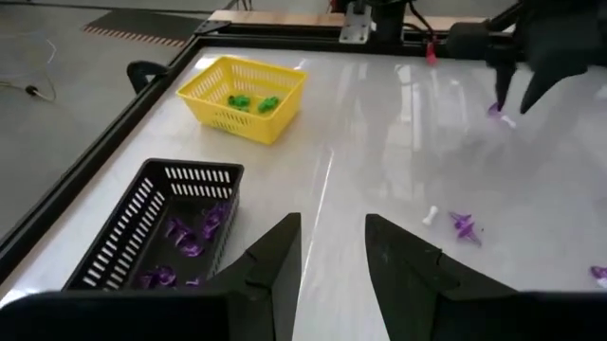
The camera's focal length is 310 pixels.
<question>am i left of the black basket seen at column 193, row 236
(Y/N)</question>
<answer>N.</answer>
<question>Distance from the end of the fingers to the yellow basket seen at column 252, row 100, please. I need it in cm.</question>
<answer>The fingertips are 40.1 centimeters from the yellow basket seen at column 252, row 100.</answer>
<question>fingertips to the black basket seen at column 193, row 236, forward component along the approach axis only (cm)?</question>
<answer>Looks like 18.5 centimeters.</answer>
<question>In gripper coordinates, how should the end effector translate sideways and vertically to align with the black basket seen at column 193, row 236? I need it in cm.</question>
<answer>To center the black basket seen at column 193, row 236 on the tool axis, the gripper moves 13.0 centimeters left and 11.8 centimeters down.</answer>
